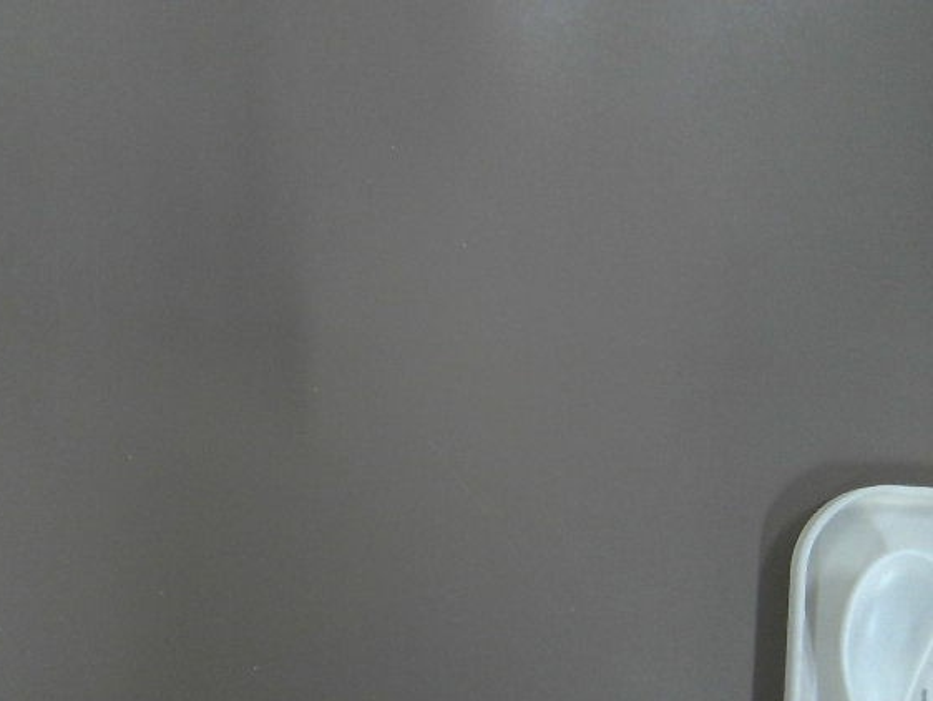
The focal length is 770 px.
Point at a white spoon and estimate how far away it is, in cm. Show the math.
Position in the image: (887, 632)
Edge pixels: (844, 673), (918, 673)
Apparent span = 918 − 844 = 74 px
True span ≈ 2.8 cm
Depth = focal length × true span / apparent span = 770 × 2.8 / 74 = 29.1 cm
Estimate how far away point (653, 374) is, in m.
0.30
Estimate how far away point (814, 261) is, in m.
0.30
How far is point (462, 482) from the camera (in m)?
0.29
